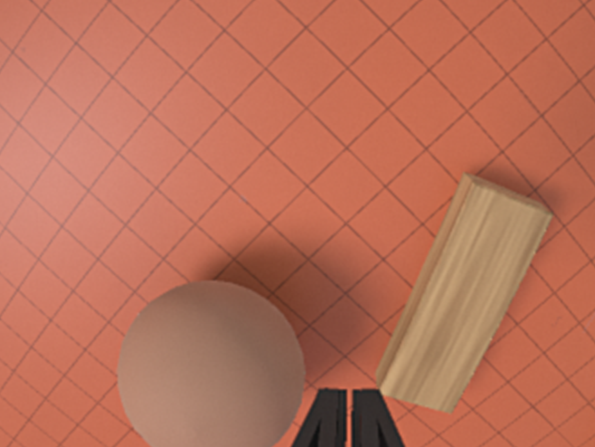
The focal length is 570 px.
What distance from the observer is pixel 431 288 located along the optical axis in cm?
19.7

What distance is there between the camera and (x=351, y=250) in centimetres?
21.3

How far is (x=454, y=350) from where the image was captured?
0.670 ft

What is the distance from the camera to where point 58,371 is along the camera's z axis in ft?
0.789

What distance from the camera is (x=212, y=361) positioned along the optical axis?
0.165 metres

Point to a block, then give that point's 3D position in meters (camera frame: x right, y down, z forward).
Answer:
(462,294), at (0.059, 0.025, 0.197)

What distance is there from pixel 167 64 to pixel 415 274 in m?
0.121

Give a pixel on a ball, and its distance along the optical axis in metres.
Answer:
[210,375], 0.164 metres

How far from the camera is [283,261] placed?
21.6cm

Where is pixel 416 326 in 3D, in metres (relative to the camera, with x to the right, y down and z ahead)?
(0.043, 0.037, 0.202)

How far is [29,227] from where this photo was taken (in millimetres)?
219

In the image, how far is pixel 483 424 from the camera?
0.769 ft

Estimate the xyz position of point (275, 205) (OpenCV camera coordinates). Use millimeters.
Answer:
(-8, -7, 210)
